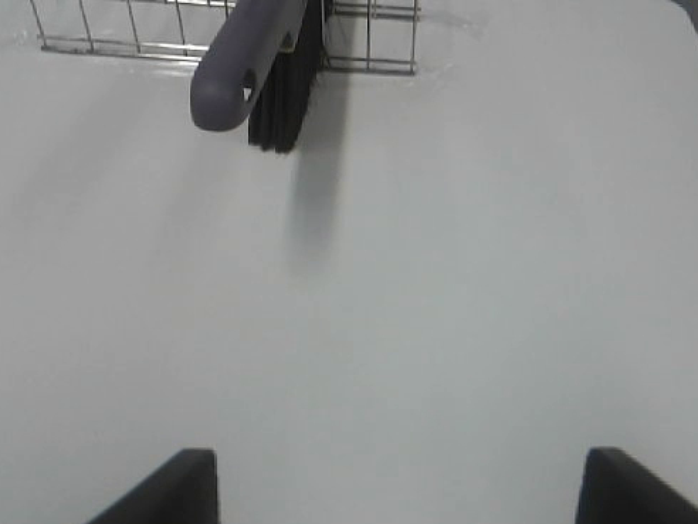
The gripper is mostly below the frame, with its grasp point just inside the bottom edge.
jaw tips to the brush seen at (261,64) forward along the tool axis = 28.5 centimetres
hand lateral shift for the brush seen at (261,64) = 6.4 centimetres left
